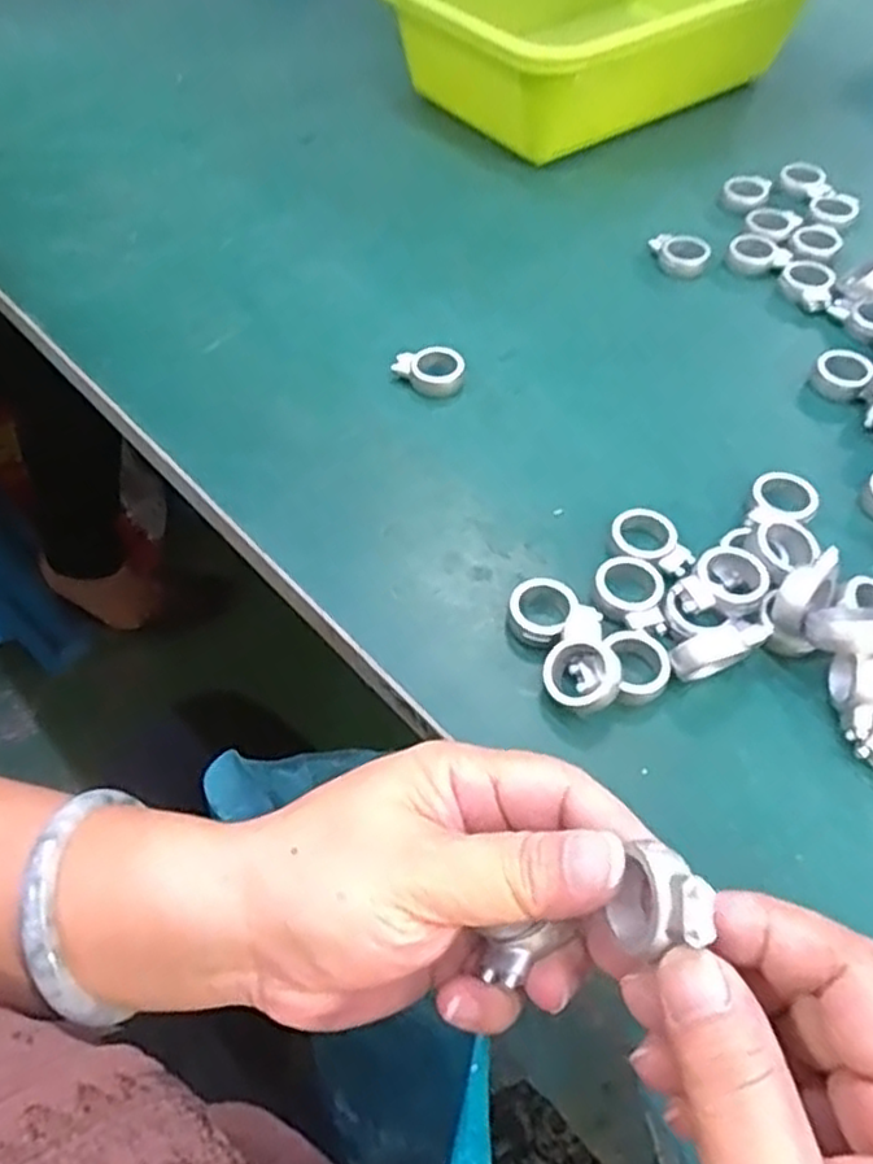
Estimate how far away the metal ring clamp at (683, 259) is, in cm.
45.8
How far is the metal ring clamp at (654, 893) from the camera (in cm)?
19.3
